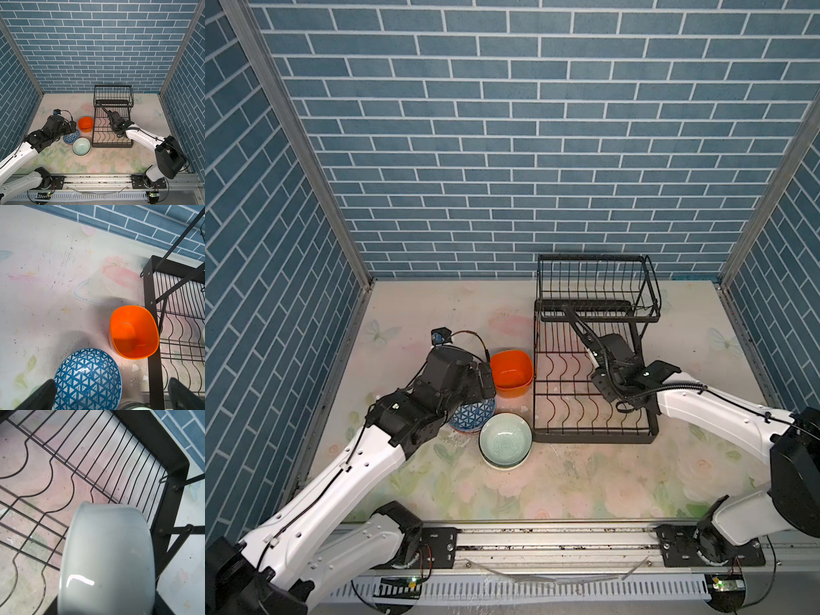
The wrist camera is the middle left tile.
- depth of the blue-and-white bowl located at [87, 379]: 23.7 centimetres
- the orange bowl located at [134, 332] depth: 32.2 centimetres
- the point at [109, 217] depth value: 45.3 centimetres
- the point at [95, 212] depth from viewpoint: 44.6 centimetres
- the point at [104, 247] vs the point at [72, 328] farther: the point at [104, 247]
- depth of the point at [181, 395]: 6.7 centimetres
